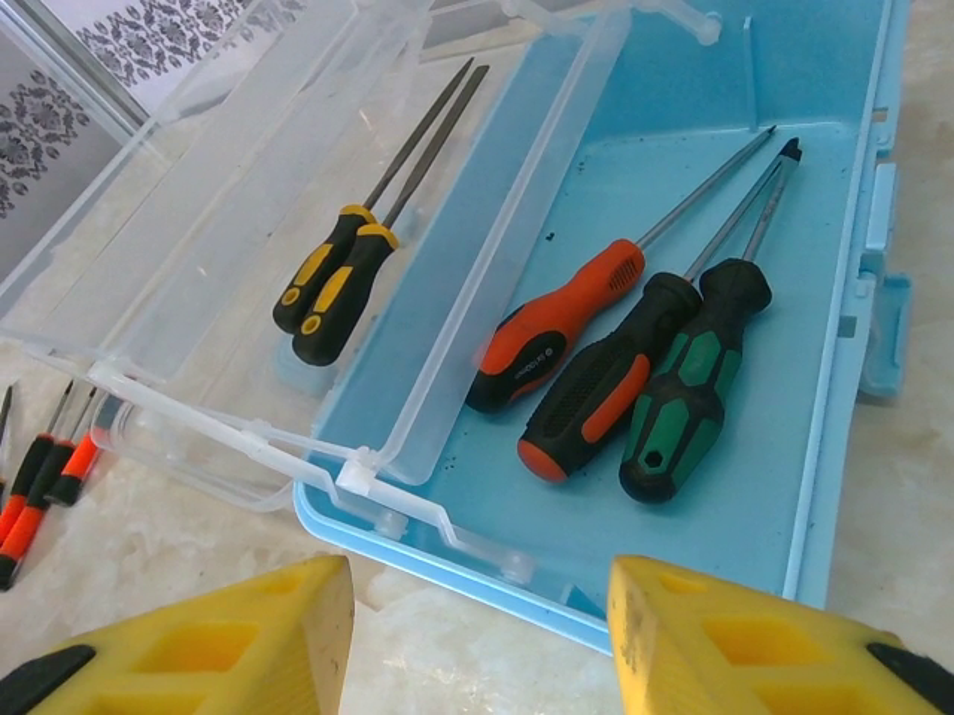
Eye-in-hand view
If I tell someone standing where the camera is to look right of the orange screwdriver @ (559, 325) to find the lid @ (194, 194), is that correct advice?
No
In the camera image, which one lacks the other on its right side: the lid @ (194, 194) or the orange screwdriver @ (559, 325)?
The orange screwdriver
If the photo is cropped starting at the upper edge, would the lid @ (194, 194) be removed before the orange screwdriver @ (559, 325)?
Yes
